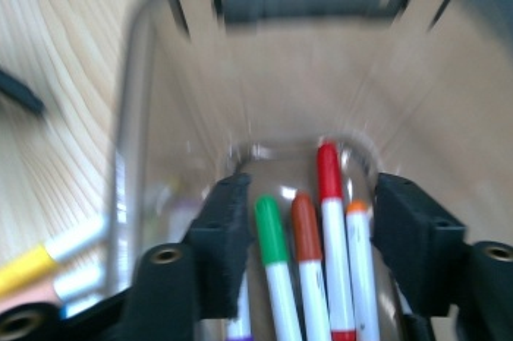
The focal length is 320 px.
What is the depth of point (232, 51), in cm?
17.8
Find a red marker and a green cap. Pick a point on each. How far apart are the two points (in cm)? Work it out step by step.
Red marker: at (330, 179), depth ≈ 22.1 cm
Green cap: at (273, 250), depth ≈ 20.0 cm
Difference in the image plane ≈ 5.9 cm
Depth difference = 22.1 - 20.0 = 2.1 cm
Total distance = √(difference in the image plane² + depth difference²) = √(5.9² + 2.1²) = 6.3 cm
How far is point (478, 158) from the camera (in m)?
0.258
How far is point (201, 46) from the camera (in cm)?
16.4
